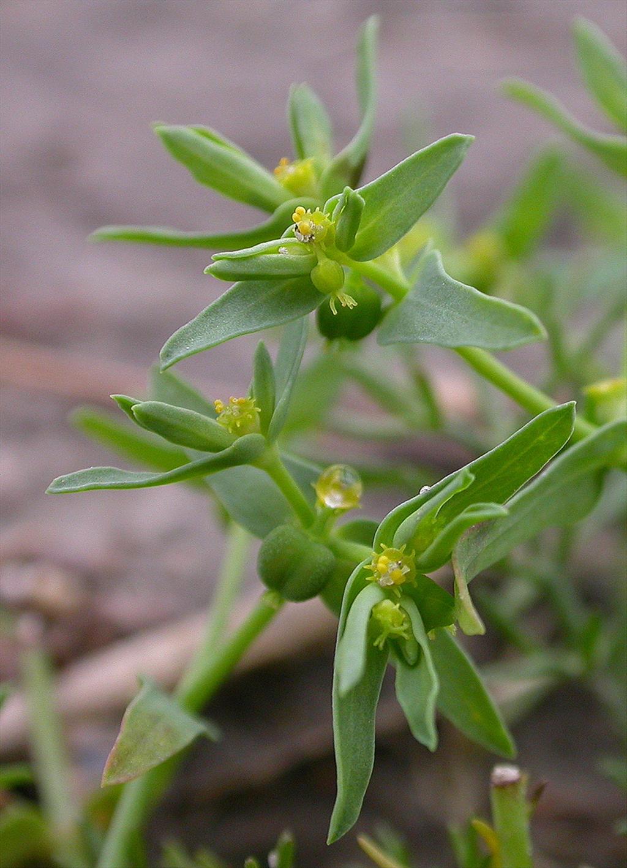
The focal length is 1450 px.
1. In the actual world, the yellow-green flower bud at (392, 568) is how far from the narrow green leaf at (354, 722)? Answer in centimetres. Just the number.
0.7
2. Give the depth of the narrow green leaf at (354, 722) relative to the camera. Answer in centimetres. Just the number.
6.7
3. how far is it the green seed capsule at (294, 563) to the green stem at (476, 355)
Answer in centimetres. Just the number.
1.5
